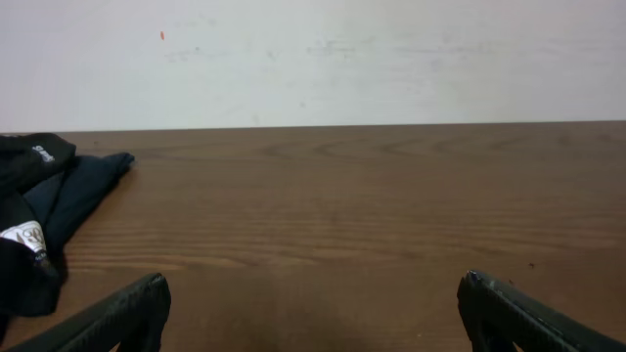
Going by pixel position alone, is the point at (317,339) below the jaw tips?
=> Yes.
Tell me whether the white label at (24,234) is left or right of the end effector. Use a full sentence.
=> With the gripper as reference, the white label at (24,234) sits to the left.
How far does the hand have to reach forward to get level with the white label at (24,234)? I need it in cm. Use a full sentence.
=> Looking down the gripper's axis, the fingertips are behind the white label at (24,234) by 17.2 cm.
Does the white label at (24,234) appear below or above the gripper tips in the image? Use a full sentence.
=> In the image, the white label at (24,234) is above the gripper tips.
